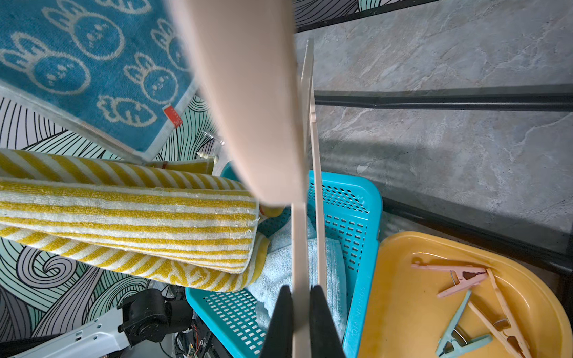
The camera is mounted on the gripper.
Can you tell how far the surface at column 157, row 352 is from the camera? about 65.0 centimetres
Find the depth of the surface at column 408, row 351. about 28.2 centimetres
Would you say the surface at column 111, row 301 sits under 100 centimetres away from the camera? yes
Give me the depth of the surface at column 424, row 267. about 28.6 centimetres
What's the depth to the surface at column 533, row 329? about 21.7 centimetres
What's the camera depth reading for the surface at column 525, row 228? about 24.3 centimetres
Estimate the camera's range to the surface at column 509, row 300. about 23.4 centimetres
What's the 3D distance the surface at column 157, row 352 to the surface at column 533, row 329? about 78.7 centimetres
